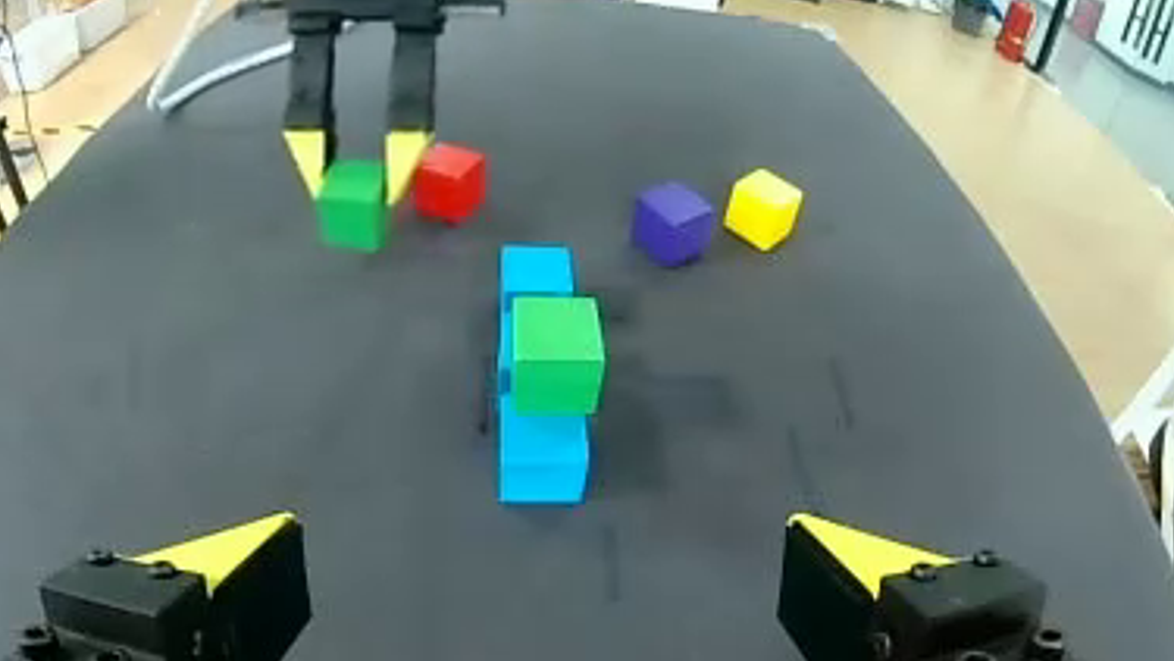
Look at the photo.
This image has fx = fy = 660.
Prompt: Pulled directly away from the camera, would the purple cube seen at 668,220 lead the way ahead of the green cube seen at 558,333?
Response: yes

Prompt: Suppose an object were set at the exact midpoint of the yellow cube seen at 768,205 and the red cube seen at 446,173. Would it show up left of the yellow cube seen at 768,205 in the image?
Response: yes

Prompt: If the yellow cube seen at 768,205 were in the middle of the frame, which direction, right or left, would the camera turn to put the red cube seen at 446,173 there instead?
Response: left

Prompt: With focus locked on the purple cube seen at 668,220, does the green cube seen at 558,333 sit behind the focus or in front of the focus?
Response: in front of the focus

